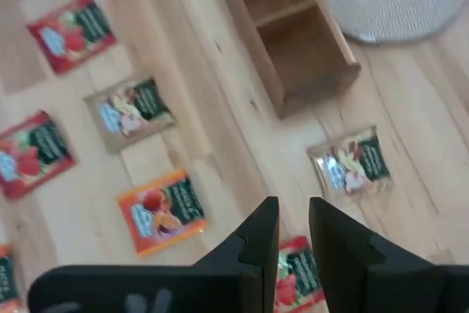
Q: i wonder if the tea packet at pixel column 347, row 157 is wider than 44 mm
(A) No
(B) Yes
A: B
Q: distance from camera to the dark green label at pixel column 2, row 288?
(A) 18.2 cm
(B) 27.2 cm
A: B
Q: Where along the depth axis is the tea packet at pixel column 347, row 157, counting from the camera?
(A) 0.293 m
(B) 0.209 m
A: A
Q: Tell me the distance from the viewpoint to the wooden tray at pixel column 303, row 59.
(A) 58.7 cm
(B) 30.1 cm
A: B
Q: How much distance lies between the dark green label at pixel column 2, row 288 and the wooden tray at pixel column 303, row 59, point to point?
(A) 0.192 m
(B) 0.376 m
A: B
